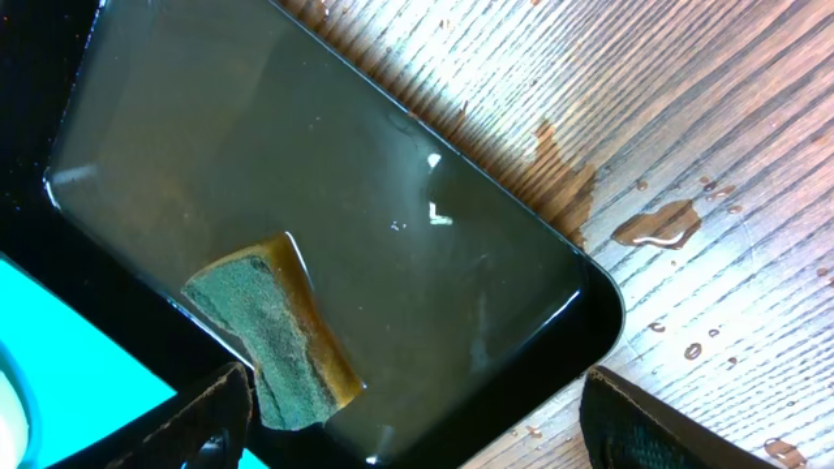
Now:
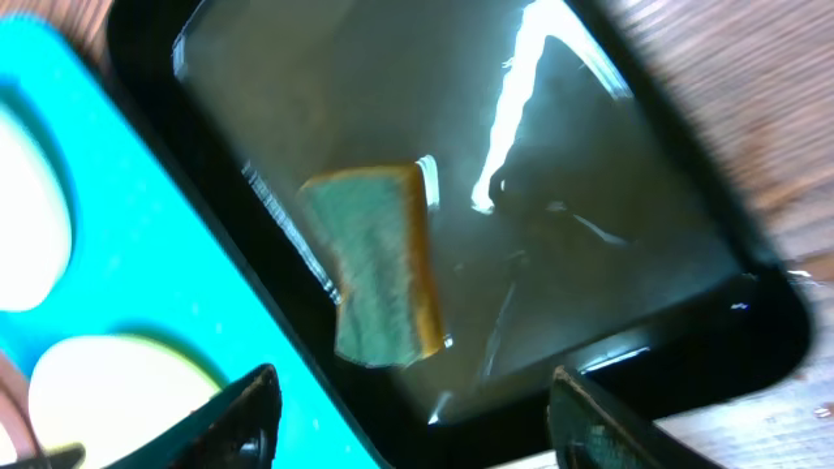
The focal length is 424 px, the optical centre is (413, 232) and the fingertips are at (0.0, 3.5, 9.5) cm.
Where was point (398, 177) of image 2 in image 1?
[260, 254]
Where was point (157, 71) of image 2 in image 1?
[27, 208]
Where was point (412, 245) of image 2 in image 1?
[296, 309]
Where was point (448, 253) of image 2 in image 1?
[336, 305]
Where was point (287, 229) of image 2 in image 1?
[196, 322]
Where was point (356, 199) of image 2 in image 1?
[231, 282]
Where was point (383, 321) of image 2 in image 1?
[292, 385]
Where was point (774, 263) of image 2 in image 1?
[584, 257]
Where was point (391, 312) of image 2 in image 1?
[296, 375]
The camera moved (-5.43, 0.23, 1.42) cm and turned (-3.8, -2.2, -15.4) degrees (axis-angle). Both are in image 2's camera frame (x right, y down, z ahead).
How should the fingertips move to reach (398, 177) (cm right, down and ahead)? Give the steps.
Match in image 1: (260, 254)
Lens distortion: small
Corrected for the turn = (260, 254) rotated by (3.8, 2.2, 15.4) degrees = (281, 187)
Shift in x = 281 - 398 = -117 px
Pixels from centre = 281 - 413 = -132 px
Depth = (focal length × move right - pixels from centre × move ahead) / shift = (424 × (-5.43) - (-132) × 1.42) / (-117) = (-2302.32 - (-187.44)) / (-117) = -2114.88 / (-117) = 18.1 cm
Right of the camera = (x - centre x) × depth / focal length = (398 - 413) × 18.1 / 424 = -0.6 cm
Down from the camera = (y - centre y) × depth / focal length = (177 - 232) × 18.1 / 424 = -2.3 cm
Offset = (right, down, depth) - fingertips = (-0.6, -2.3, 18.1) - (0.0, 3.5, 9.5) = (-0.6, -5.8, 8.6) cm
Between the fingers? no
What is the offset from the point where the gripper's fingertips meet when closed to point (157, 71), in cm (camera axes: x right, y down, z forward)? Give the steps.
Match in image 1: (27, 208)
Lens distortion: small
Corrected for the turn = (27, 208) rotated by (3.8, 2.2, 15.4) degrees = (74, 83)
Shift in x = 74 - 157 = -83 px
Pixels from centre = 74 - 413 = -339 px
Depth = (focal length × move right - pixels from centre × move ahead) / shift = (424 × (-5.43) - (-339) × 1.42) / (-83) = (-2302.32 - (-481.38)) / (-83) = -1820.94 / (-83) = 21.9 cm
Right of the camera ≈ -13.4 cm
Down from the camera ≈ -8.5 cm
Offset = (right, down, depth) - fingertips = (-13.4, -8.5, 21.9) - (0.0, 3.5, 9.5) = (-13.4, -12.0, 12.4) cm
Between the fingers? no
